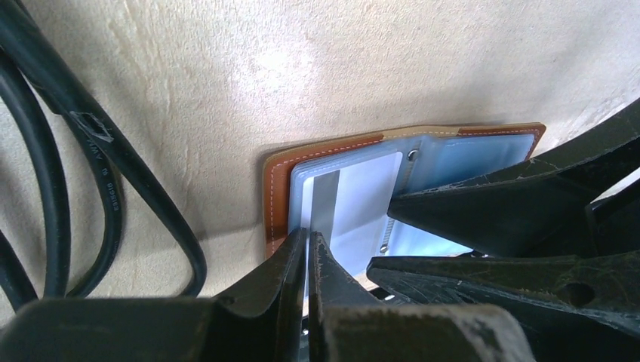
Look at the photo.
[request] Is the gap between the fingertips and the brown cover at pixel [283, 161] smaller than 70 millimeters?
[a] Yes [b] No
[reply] [a] Yes
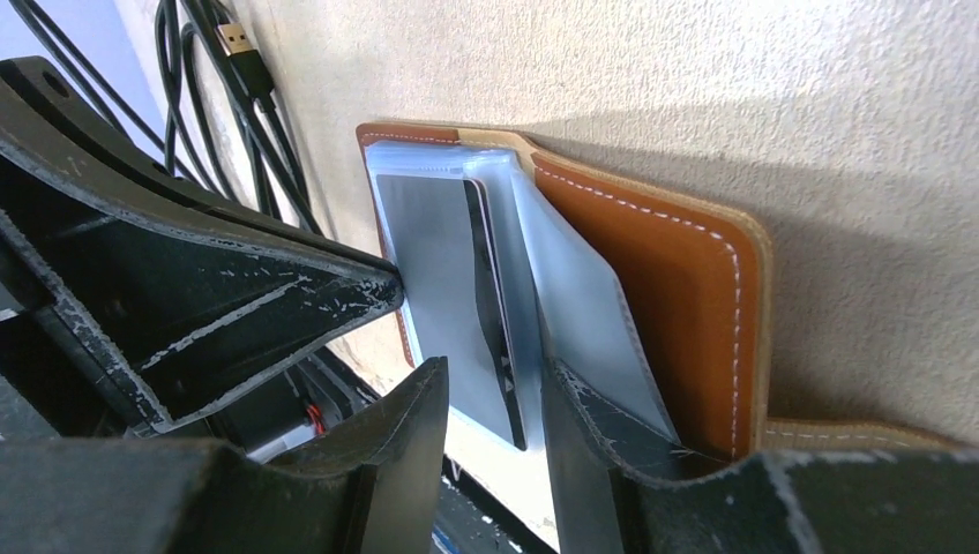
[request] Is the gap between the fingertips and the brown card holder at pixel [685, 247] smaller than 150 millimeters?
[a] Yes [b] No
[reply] [a] Yes
